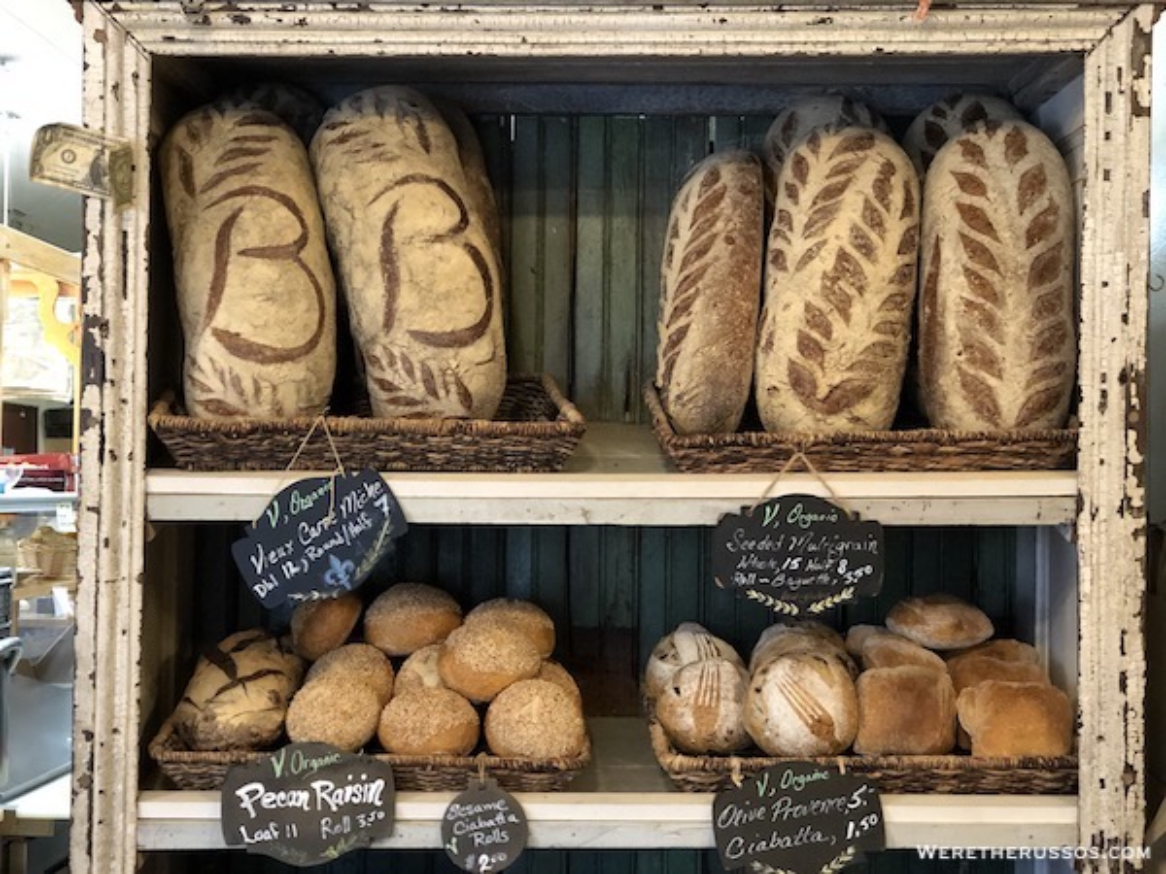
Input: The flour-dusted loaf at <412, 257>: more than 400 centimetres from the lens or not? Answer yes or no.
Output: No
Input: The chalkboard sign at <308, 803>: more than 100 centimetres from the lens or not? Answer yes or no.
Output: Yes
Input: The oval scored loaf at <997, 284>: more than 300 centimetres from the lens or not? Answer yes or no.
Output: No
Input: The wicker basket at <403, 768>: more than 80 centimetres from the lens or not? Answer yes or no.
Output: Yes
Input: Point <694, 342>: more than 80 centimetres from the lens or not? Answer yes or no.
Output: Yes
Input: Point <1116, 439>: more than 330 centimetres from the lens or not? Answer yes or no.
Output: No
